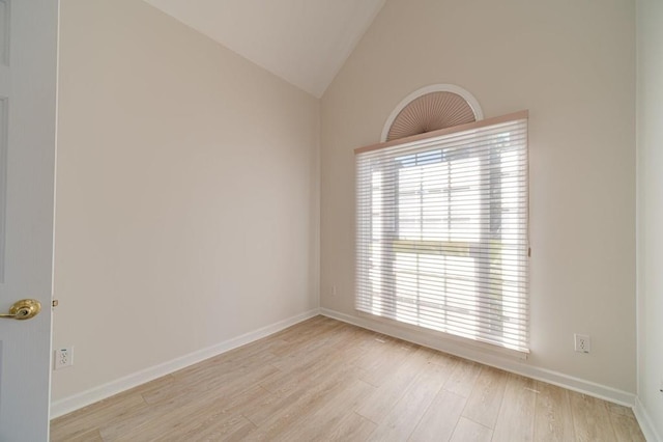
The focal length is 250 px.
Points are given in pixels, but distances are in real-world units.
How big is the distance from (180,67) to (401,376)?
3.20 metres

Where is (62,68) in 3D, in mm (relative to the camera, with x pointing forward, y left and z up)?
(1637, 1737, 980)

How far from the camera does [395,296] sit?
275 centimetres

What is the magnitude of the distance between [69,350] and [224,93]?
2349 millimetres

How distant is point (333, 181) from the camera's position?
336cm

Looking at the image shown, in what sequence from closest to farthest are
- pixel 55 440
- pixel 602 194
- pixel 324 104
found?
pixel 55 440 → pixel 602 194 → pixel 324 104

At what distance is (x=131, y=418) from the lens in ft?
5.28

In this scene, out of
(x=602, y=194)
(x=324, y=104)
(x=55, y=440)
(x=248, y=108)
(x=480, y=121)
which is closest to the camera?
(x=55, y=440)

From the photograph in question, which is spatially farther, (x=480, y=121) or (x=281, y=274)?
(x=281, y=274)

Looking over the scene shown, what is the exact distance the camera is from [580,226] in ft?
6.13

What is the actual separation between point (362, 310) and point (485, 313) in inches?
51.3

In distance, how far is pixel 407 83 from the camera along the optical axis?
271 centimetres

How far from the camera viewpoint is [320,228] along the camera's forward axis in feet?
11.5

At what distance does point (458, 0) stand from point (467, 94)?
3.06 feet

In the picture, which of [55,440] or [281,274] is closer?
[55,440]

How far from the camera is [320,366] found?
2.21m

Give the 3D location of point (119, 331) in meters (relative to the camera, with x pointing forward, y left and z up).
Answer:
(1.88, 1.58, -0.82)

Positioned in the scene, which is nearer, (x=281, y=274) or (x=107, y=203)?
(x=107, y=203)

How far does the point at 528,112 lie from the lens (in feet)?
6.66

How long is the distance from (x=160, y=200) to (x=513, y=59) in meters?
3.15

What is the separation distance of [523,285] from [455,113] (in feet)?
5.32

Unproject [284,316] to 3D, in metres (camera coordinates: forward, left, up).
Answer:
(3.05, 0.57, -1.15)

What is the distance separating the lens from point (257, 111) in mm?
2779
